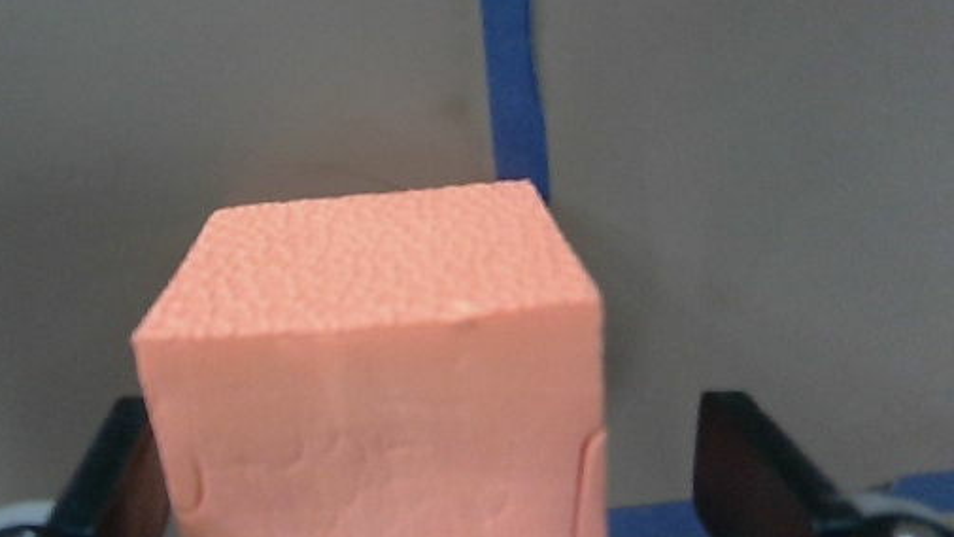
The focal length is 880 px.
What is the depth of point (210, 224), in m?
0.157
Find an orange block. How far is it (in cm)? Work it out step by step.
Position in the image: (373, 367)
Endpoints: (159, 443), (602, 418)
Apparent size = sqrt((602 - 159)^2 + (443 - 418)^2) = 444 px
Physical size ≈ 5.9 cm
Depth = focal length * physical size / apparent size = 880 * 5.9 / 444 = 11.7 cm
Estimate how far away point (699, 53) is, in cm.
16.2
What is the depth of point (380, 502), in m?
0.119
